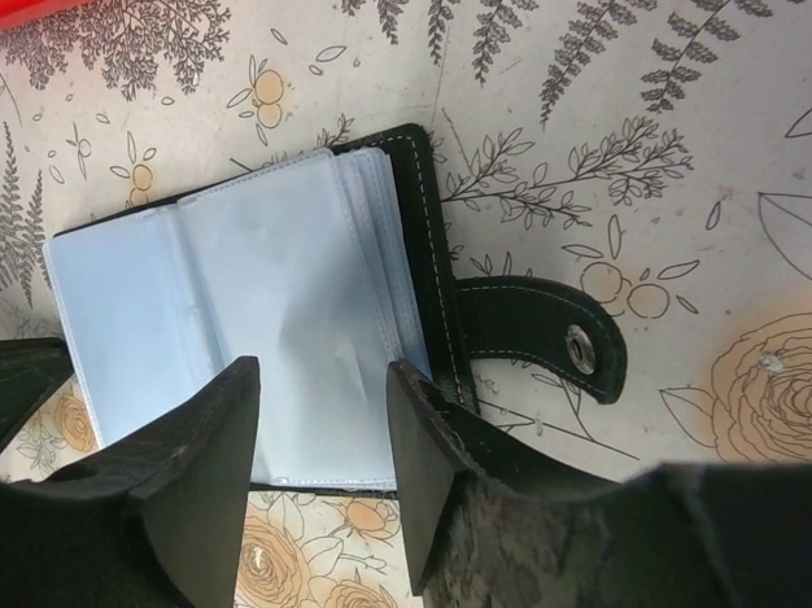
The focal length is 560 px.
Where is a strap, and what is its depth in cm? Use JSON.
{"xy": [528, 319], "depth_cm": 13.9}
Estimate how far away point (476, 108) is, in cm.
13.6
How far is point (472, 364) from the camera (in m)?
0.15
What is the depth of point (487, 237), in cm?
14.1
